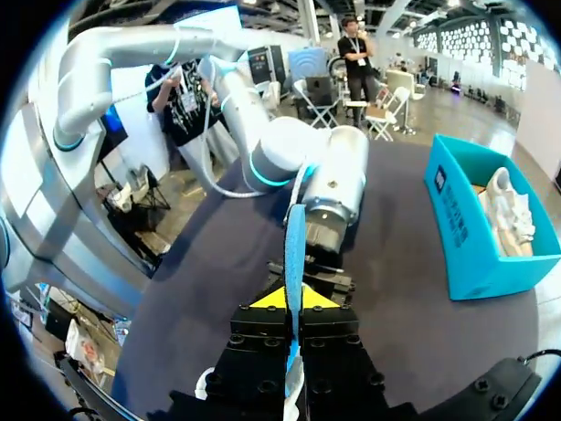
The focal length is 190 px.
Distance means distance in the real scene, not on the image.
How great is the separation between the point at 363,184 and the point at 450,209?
0.657ft

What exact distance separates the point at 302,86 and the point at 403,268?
2.648 m

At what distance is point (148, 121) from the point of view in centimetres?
214.1

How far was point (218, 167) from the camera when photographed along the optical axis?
2.185 metres

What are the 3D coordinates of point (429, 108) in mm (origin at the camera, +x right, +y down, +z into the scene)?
(3540, -2558, 3108)

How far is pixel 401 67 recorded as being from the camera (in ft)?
13.542

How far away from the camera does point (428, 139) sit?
6.871ft

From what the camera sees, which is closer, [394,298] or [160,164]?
[394,298]

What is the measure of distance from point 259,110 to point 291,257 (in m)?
0.377

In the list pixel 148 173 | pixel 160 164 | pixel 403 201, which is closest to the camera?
pixel 403 201

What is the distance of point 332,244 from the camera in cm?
21.0

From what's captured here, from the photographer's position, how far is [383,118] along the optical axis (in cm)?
162.7

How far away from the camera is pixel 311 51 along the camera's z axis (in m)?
2.136

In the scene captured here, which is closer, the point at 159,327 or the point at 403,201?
the point at 159,327

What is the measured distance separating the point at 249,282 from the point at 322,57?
3109 mm

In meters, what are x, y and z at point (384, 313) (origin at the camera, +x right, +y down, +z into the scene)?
(0.163, 0.166, 0.242)

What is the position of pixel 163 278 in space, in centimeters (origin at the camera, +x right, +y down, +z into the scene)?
(-28.6, 16.0, 37.9)

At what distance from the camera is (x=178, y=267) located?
0.397 meters

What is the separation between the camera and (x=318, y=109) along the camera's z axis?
235.2 cm

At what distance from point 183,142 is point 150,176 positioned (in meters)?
0.908

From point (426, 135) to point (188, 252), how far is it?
3.277 meters

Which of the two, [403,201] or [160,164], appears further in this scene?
[160,164]

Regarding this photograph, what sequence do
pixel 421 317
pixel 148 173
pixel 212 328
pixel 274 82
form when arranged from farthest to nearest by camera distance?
pixel 274 82
pixel 148 173
pixel 212 328
pixel 421 317
